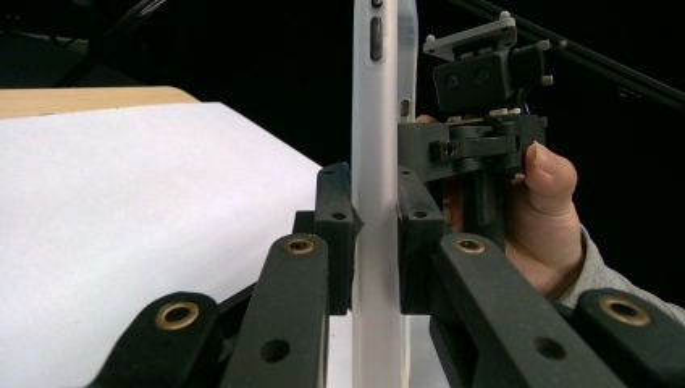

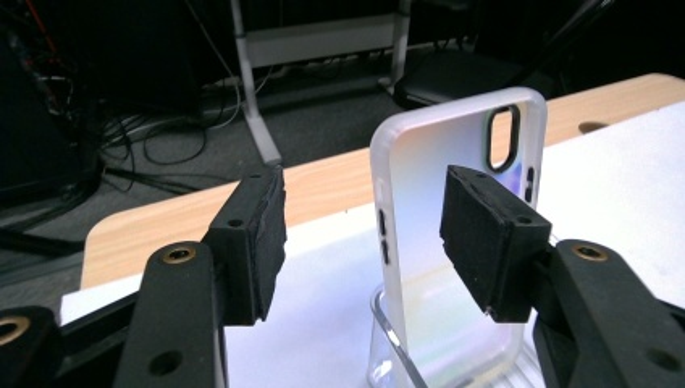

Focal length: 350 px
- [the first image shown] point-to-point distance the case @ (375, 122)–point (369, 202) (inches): 0.8
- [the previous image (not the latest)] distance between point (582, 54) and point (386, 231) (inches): 41.6
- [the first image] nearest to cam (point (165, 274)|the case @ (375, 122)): case @ (375, 122)
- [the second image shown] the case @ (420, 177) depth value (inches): 5.1
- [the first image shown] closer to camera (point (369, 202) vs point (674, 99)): point (369, 202)
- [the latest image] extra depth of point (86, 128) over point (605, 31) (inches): 9.2
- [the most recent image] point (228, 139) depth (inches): 61.0
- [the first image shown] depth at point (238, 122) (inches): 22.4
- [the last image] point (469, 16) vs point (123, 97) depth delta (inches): 15.2
